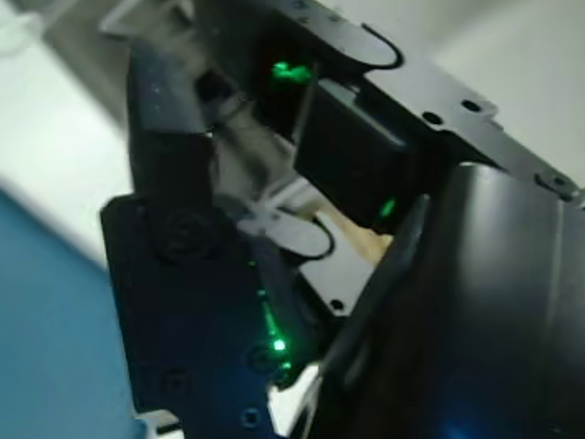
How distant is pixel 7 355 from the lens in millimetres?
234

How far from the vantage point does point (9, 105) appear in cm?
40.0

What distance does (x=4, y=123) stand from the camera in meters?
0.38

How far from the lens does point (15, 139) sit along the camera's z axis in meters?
0.38

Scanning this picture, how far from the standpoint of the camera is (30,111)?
42.2 cm

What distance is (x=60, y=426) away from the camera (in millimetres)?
228

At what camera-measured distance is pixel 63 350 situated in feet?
0.86

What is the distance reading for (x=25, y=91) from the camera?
0.43 metres

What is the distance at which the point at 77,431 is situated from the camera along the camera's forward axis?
233mm
